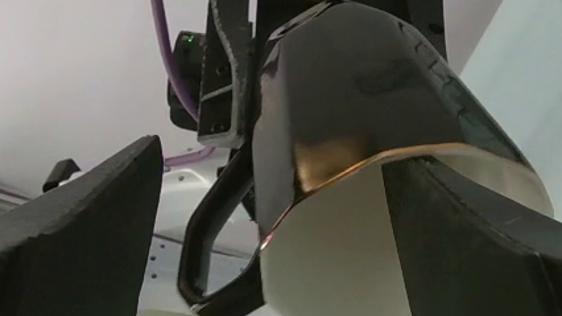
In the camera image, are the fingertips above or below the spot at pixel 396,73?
below
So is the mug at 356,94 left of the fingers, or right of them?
right
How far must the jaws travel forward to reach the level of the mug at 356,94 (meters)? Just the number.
0.012
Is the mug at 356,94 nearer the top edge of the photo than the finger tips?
yes
